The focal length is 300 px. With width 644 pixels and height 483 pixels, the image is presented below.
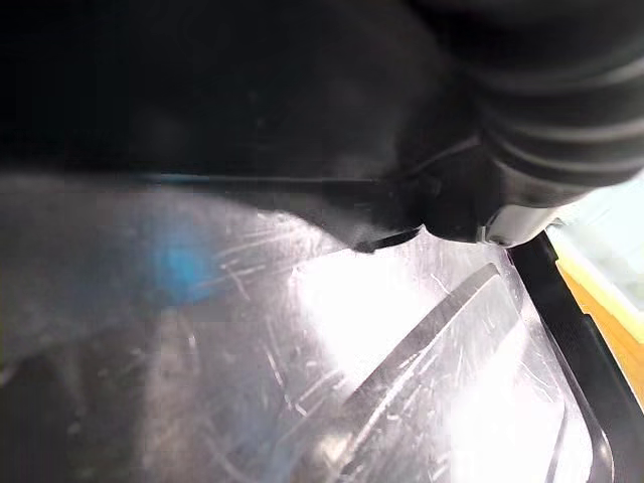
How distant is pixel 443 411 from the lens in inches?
3.24

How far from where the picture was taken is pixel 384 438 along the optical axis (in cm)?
6.8

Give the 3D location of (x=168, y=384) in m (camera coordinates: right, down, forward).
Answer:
(-0.019, 0.016, 0.036)

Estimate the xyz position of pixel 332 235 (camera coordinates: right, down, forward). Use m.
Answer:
(0.001, -0.004, 0.079)

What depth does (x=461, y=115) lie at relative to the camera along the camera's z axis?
0.206 ft

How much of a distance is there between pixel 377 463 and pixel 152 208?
0.066m

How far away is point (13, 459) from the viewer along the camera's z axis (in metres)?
0.027

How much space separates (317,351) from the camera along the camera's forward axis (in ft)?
0.217

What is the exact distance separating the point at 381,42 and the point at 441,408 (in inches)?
3.36

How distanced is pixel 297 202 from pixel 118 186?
0.149ft

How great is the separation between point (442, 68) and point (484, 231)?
1.93 inches

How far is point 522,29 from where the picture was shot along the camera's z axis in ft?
0.111

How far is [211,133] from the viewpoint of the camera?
1.79 inches

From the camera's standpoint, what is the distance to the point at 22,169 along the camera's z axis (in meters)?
0.036

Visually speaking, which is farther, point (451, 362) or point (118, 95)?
point (451, 362)

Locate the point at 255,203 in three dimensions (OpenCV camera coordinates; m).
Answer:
(-0.017, -0.011, 0.069)

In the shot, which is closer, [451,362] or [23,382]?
[23,382]

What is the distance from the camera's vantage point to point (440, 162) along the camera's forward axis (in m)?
0.069

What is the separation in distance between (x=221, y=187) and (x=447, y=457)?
9.0 cm

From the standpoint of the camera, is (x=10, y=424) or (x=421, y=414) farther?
(x=421, y=414)
